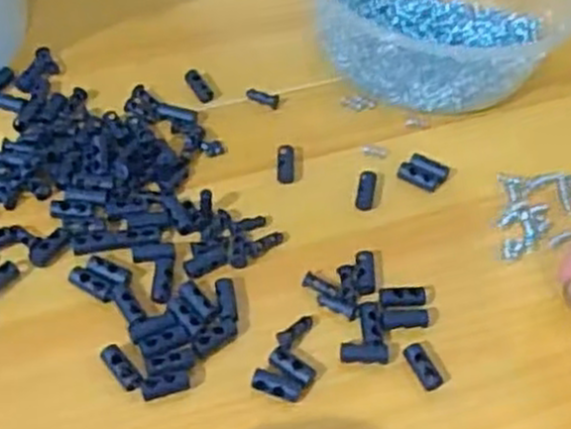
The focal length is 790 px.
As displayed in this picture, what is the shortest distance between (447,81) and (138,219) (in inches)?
6.35

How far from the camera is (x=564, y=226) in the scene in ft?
1.172

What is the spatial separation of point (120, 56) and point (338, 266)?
0.164 m

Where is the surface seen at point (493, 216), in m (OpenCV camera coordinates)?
(0.092, 0.001, 0.357)

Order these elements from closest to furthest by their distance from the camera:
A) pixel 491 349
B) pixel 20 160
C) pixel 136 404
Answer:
1. pixel 136 404
2. pixel 491 349
3. pixel 20 160

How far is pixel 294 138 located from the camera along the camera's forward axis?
1.247 ft

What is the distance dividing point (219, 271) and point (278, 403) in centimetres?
6.3

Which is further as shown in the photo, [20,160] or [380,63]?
[380,63]

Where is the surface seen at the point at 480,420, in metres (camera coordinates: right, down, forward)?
(0.073, 0.077, 0.295)

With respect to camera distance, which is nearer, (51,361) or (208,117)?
(51,361)

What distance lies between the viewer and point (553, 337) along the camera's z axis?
1.054 feet

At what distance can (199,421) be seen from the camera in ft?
0.932

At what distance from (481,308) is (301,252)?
0.252 ft

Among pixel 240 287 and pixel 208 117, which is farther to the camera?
pixel 208 117

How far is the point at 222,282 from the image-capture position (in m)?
0.318

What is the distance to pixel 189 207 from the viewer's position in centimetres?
34.2

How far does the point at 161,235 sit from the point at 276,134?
8.3 centimetres

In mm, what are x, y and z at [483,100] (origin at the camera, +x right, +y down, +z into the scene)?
(94, -54, 385)

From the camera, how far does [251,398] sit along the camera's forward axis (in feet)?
0.951

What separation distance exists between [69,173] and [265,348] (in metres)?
0.120

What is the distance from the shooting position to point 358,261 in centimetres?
33.0

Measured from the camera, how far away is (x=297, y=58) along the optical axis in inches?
16.26

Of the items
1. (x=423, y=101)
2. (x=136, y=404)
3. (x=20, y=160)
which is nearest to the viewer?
(x=136, y=404)
